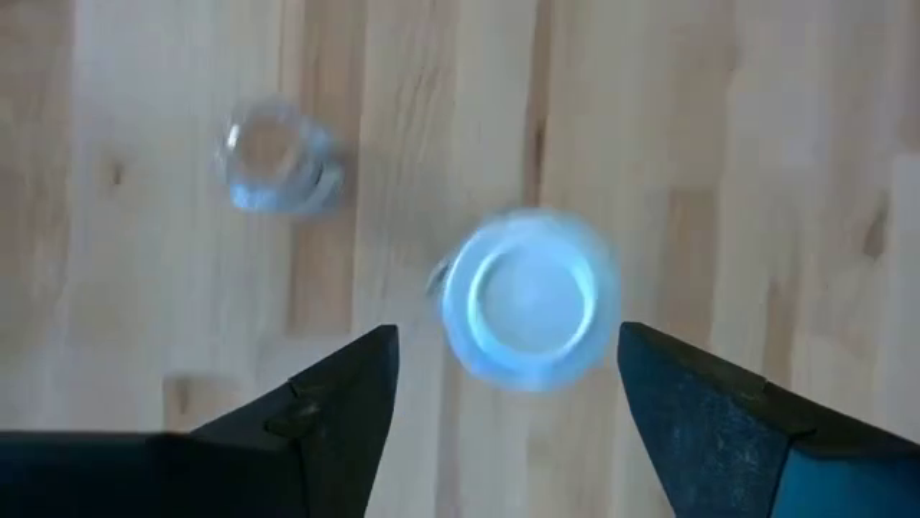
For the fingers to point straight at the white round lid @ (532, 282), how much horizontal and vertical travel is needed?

right: 0.3 in; up: 0.4 in

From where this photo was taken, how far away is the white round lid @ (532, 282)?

4.6 in

